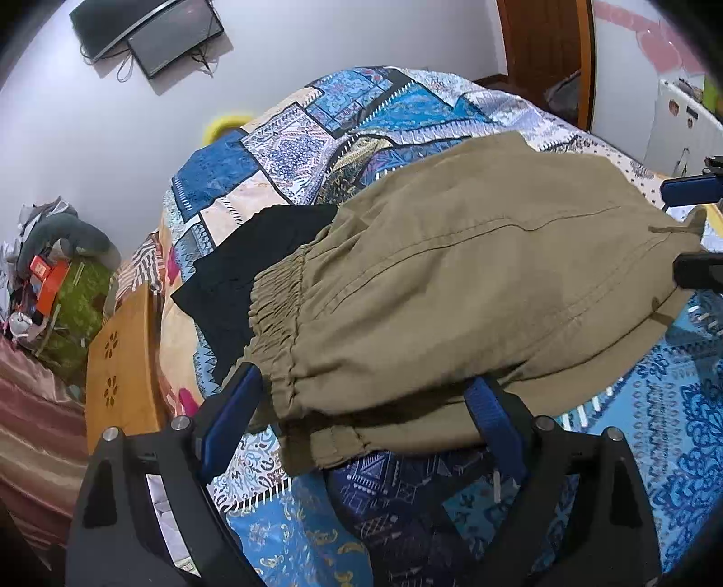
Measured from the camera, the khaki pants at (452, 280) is 0.12 m away.
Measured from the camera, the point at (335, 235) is 0.20 m away.
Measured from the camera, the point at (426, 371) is 0.10 m away.
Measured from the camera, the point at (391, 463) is 0.12 m away.
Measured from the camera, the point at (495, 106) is 0.40 m away.
